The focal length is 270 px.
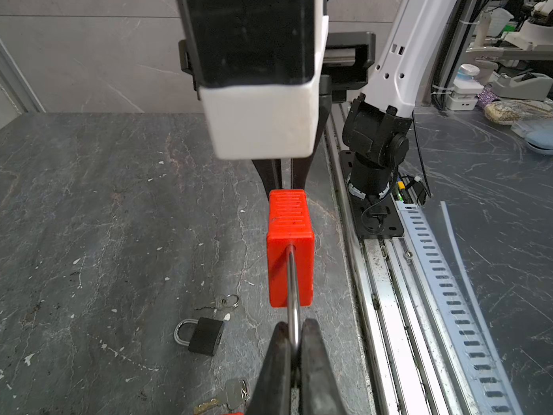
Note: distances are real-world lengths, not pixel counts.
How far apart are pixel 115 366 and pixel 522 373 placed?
419mm

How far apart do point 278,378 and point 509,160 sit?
0.632m

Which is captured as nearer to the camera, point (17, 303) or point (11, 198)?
point (17, 303)

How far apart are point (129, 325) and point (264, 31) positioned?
13.81 inches

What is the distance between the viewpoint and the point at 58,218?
44.0cm

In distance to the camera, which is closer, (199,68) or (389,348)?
(199,68)

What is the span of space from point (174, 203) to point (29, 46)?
0.535m

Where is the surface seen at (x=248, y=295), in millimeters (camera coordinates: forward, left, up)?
(340, 33, -100)

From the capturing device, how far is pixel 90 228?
0.424 meters

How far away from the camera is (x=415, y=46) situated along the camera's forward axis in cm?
28.9

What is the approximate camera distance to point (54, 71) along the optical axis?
2.154ft

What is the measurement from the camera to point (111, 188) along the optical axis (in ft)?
1.574

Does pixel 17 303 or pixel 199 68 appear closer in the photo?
pixel 199 68

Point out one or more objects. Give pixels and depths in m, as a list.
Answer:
- red padlock (290, 248): 0.112 m

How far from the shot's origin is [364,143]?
13.76 inches

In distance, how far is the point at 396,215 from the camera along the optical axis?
400 mm

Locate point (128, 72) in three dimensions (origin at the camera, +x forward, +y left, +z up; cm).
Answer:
(65.6, 35.5, 30.8)

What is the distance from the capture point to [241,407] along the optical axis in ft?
0.878
